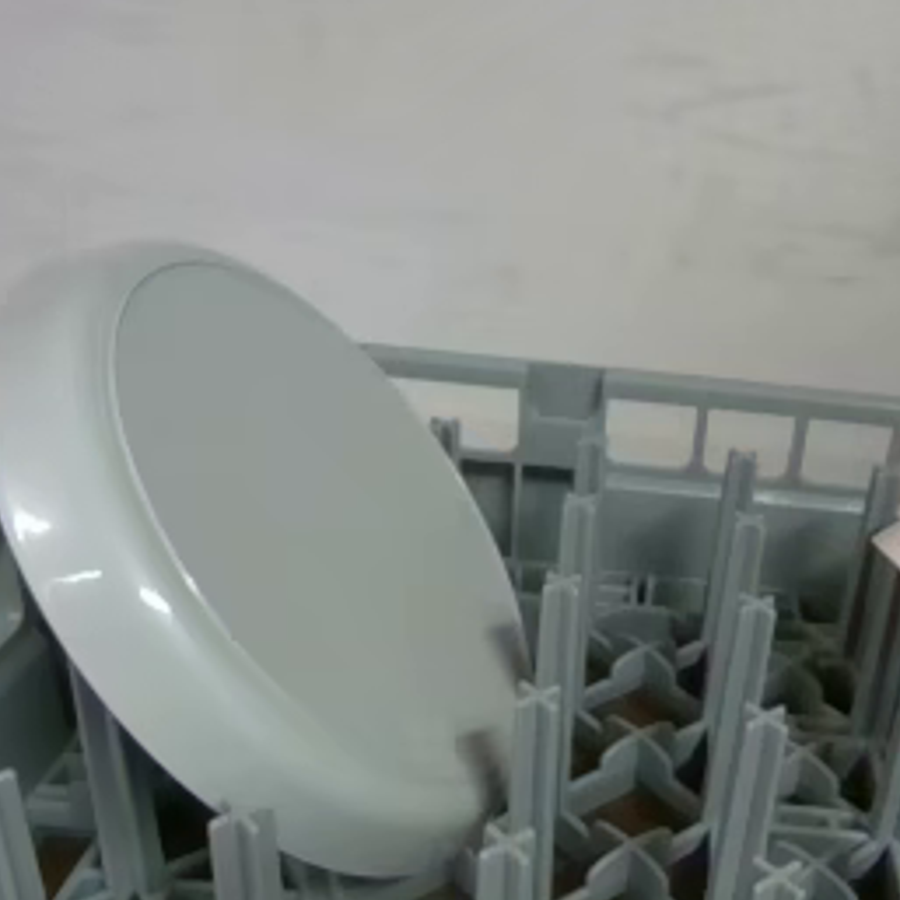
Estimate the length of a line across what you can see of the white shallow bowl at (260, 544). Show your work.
Real span ≈ 16.6 cm
Edge pixels: (26, 277), (477, 818)
Apparent span = √((477 - 26)² + (818 - 277)²) = 704 px
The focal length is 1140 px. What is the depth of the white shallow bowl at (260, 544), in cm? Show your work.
Depth = focal length × real span / apparent span = 1140 × 16.6 / 704 = 26.9 cm
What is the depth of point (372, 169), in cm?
56.4
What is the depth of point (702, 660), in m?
0.447
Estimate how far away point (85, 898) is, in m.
0.304
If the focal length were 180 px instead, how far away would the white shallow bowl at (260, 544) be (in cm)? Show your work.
Depth = focal length × real span / apparent span = 180 × 16.6 / 704 = 4.2 cm
